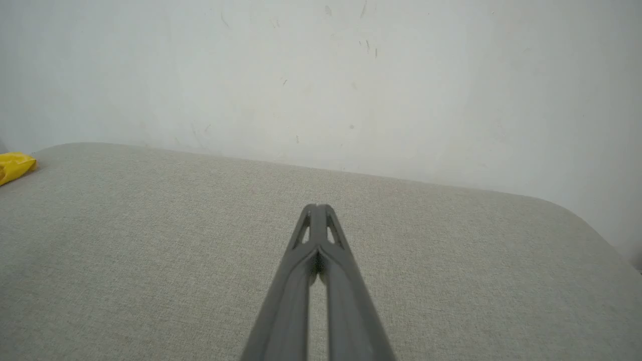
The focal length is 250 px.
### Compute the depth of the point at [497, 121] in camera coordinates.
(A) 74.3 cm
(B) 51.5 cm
(B)

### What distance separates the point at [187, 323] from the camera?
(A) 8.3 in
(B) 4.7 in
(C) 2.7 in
(A)

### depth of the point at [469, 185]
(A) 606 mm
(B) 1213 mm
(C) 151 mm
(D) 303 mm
(A)

